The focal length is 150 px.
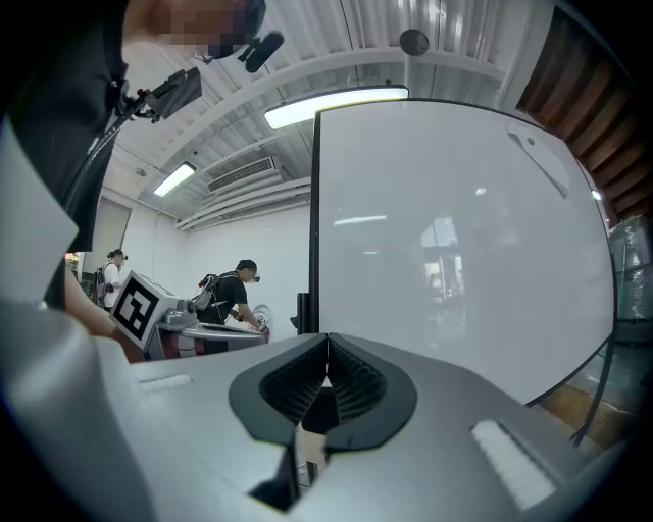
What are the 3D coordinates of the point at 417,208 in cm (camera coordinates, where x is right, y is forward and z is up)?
(17.0, 26.3, 9.3)

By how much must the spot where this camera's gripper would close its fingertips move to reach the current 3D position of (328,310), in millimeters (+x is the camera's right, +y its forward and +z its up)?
(6, 161, -43)

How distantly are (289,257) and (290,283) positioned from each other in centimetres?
40.6

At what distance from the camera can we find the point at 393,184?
28.3 centimetres

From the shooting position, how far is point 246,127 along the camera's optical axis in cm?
133.6

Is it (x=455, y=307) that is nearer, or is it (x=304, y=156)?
(x=455, y=307)

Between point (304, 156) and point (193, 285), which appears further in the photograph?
point (193, 285)

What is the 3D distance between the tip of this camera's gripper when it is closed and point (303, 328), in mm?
180

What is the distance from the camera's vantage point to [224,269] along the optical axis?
102.46 inches

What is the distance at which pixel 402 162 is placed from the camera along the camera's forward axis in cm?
28.7

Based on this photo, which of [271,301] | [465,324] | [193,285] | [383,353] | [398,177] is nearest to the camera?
[383,353]

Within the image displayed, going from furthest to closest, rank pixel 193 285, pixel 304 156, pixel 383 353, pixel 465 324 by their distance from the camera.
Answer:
pixel 193 285
pixel 304 156
pixel 465 324
pixel 383 353

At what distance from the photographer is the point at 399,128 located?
1.000 feet

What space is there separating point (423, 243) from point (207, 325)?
0.382 meters

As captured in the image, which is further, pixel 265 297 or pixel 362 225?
pixel 265 297

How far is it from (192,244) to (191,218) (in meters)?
0.764

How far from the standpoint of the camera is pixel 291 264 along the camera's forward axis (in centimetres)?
229.3

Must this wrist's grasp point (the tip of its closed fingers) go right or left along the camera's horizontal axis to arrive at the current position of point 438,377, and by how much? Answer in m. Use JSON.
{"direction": "right", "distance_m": 0.051}

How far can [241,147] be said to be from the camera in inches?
62.34

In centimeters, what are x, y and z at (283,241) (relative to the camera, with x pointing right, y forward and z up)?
(-72.6, 239.5, 25.8)

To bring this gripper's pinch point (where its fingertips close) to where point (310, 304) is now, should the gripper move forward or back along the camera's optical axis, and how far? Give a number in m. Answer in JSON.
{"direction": "forward", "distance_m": 0.168}

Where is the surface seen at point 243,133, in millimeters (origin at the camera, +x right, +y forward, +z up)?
(-1013, 1396, 1479)

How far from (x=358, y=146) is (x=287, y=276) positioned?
2151mm

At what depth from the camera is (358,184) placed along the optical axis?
0.302m

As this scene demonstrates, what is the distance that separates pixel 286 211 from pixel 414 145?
2426mm

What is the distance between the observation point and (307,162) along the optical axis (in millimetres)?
1960

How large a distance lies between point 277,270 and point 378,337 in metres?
2.277
